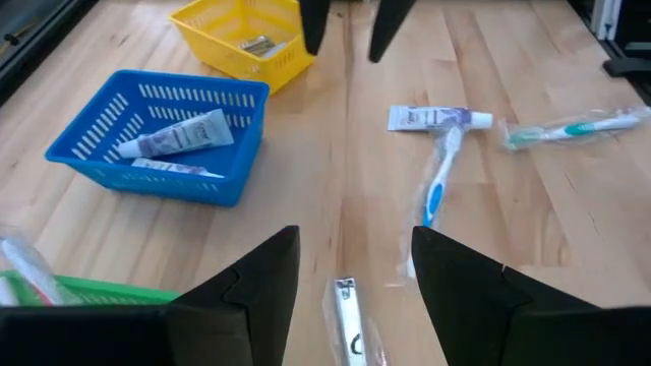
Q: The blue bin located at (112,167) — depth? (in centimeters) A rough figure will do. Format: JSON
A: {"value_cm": 25}
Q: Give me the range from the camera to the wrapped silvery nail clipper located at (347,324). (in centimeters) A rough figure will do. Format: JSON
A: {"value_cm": 23}
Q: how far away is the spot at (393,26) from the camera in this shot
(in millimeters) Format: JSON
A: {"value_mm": 172}
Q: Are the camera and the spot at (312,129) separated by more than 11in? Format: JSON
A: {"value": true}
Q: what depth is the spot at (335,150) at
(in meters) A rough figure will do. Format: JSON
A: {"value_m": 0.33}
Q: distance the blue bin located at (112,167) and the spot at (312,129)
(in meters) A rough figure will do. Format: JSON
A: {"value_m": 0.18}
